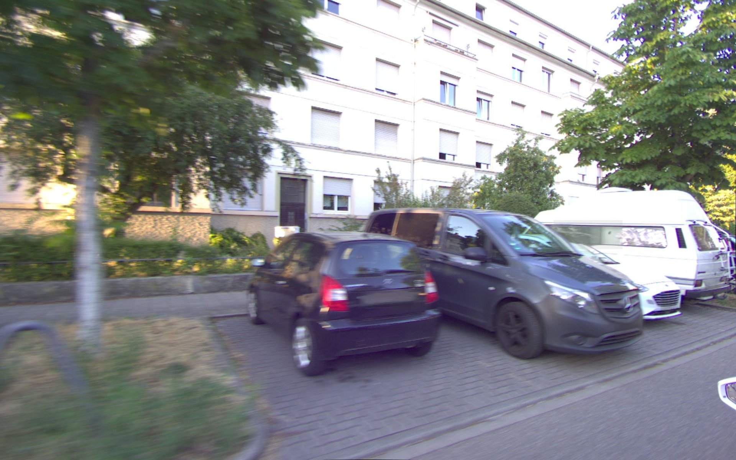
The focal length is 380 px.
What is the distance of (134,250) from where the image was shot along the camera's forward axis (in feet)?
25.8

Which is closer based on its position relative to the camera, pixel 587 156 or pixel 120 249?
pixel 120 249

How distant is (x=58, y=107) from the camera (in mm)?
3591

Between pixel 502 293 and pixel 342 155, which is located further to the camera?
pixel 342 155

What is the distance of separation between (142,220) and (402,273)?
1236 cm

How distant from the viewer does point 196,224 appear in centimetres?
1395

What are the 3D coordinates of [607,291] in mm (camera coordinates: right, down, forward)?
(2771, 658, 4430)

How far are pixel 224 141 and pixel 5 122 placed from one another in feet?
14.6

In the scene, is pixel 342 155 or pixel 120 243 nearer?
pixel 120 243

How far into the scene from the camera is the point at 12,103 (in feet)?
11.7

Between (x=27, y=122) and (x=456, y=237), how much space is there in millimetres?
8239

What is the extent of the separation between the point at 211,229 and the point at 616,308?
13357 millimetres

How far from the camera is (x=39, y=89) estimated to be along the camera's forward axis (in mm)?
3127

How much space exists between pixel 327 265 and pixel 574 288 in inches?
113

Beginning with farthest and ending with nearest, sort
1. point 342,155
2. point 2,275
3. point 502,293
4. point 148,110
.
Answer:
point 342,155
point 2,275
point 502,293
point 148,110

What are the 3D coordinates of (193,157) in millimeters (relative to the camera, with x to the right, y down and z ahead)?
(-4251, -1739, 9058)

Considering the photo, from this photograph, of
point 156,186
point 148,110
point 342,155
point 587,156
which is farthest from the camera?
point 342,155

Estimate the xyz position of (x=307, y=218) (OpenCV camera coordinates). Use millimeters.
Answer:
(-2885, -638, 17176)

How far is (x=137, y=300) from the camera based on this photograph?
701 centimetres

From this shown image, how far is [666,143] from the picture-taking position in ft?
32.4

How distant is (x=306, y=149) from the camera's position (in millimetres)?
16972

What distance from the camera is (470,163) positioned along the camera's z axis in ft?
71.8

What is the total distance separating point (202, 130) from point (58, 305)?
174 inches
